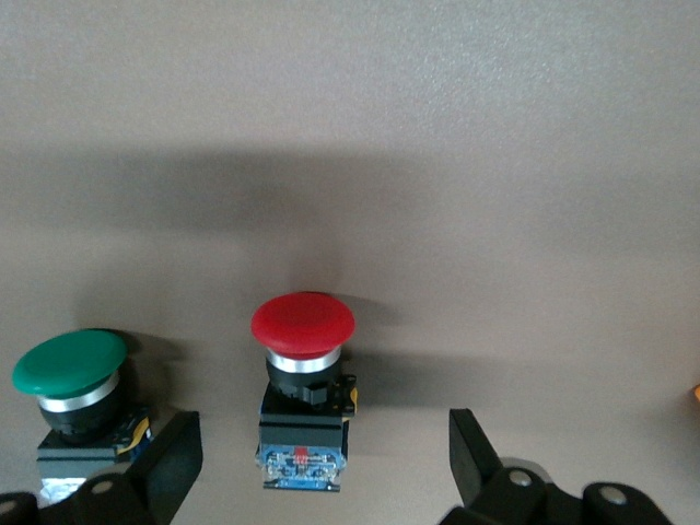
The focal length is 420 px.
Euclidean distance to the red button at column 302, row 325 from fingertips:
39mm
